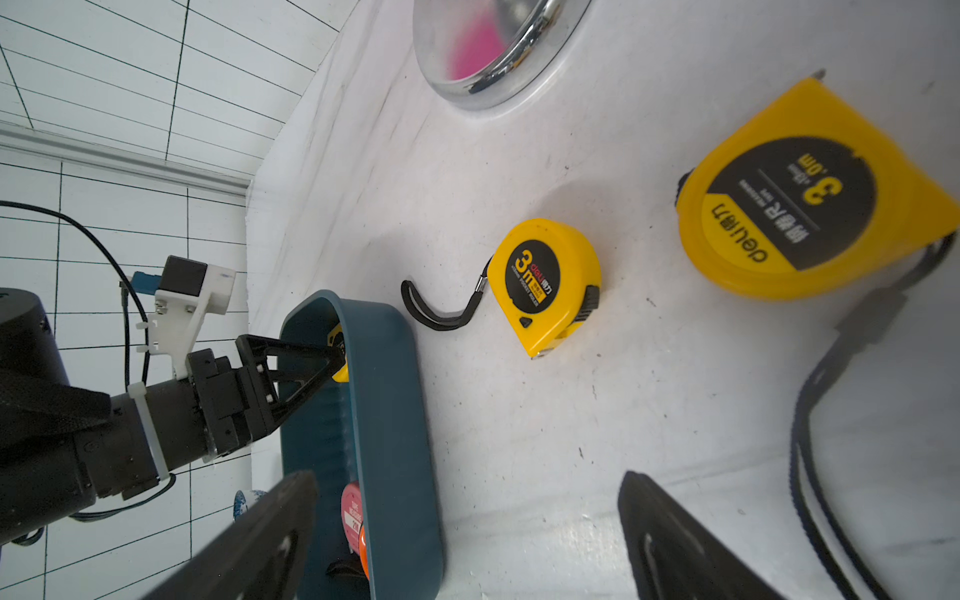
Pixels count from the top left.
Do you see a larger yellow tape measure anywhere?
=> Yes
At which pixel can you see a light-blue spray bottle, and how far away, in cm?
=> I don't see any light-blue spray bottle in this image.
